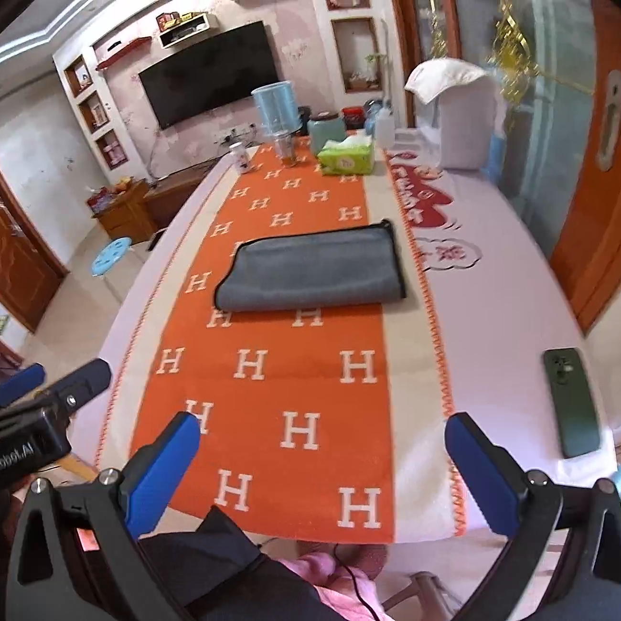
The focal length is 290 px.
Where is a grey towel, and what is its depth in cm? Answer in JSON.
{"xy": [348, 266], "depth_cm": 46.2}
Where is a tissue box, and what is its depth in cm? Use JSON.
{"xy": [351, 156], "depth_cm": 63.5}
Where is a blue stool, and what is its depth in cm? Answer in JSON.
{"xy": [115, 251], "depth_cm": 134.2}
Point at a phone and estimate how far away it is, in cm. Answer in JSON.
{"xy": [569, 384], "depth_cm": 27.9}
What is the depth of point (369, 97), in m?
1.614
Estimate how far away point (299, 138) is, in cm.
94.3
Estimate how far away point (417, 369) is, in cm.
35.3
